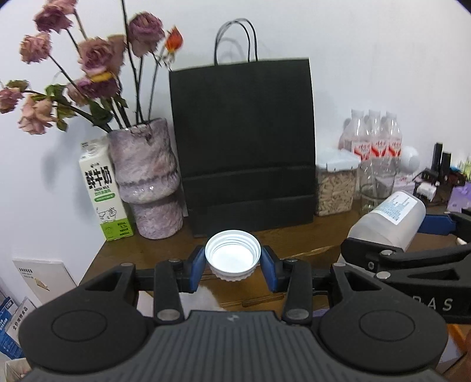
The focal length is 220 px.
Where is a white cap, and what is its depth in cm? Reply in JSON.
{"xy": [232, 256], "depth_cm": 14.7}
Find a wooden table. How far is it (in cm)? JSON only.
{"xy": [153, 250], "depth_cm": 41.9}
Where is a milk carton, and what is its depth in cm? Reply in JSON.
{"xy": [103, 191], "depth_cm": 41.5}
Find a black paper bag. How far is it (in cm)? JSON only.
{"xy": [241, 141], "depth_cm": 38.3}
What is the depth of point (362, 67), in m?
0.42
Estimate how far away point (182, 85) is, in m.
0.34
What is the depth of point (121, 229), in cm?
45.7
